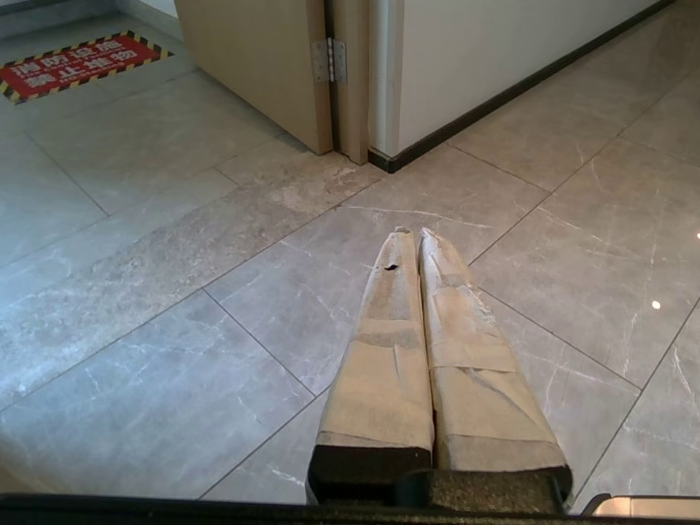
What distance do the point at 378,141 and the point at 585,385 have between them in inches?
30.92

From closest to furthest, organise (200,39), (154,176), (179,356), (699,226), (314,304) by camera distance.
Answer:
(179,356), (314,304), (699,226), (154,176), (200,39)

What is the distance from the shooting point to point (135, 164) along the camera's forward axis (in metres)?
1.378

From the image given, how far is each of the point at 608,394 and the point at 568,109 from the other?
1079mm

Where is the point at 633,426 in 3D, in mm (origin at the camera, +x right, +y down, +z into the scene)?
(474, 274, 762)

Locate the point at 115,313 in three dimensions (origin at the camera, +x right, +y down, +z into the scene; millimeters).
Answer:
(-474, 103, 976)

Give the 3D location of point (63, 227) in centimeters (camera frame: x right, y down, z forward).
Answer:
(-69.5, -8.4, 118.0)

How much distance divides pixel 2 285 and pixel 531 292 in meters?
1.132

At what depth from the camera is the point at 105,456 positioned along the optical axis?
0.763 m

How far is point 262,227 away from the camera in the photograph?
1.158 metres

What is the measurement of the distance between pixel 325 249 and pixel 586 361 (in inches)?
23.14

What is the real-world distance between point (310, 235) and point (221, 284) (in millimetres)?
234

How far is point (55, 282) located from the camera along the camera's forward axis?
3.439 ft

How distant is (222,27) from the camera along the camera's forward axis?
58.36 inches

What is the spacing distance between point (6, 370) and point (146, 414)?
301 mm

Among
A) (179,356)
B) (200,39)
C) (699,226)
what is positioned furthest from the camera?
(200,39)

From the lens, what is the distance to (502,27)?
1.342m

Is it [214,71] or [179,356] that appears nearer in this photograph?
[179,356]

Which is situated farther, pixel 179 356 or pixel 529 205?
pixel 529 205

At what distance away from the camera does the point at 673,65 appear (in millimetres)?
1786

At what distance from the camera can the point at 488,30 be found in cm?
130.3

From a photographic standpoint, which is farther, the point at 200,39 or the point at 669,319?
the point at 200,39

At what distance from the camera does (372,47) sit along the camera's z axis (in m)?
1.110
